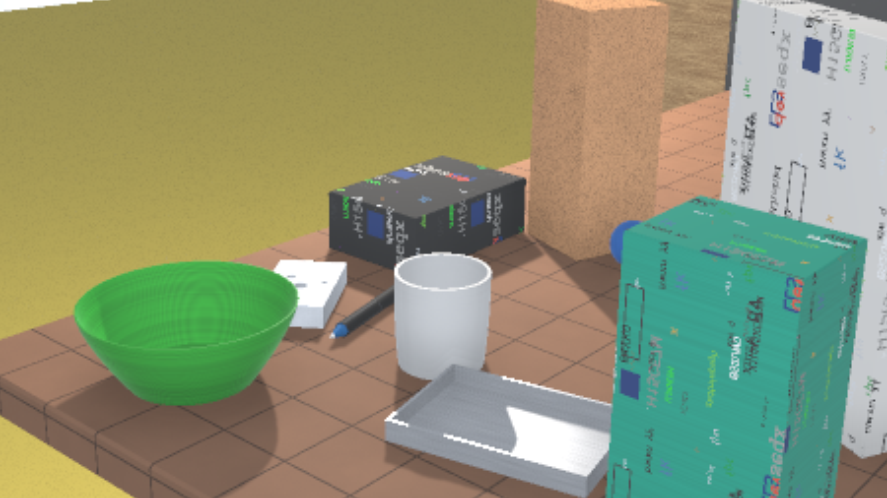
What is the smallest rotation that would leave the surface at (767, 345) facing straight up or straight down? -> About 90°.
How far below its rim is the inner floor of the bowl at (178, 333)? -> About 5cm.
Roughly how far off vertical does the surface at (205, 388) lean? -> About 33°.
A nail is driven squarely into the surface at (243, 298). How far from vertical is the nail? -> About 62°.
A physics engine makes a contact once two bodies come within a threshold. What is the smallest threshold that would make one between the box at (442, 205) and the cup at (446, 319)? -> About 11cm.
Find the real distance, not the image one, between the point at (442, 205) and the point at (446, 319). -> About 20cm.
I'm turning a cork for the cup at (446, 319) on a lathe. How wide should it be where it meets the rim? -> About 6cm.
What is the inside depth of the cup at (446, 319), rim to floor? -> About 6cm.
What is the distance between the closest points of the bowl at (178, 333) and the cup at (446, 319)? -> About 6cm.
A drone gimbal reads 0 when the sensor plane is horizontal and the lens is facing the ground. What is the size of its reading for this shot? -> About 68°.
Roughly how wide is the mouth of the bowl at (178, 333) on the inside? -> About 13cm.
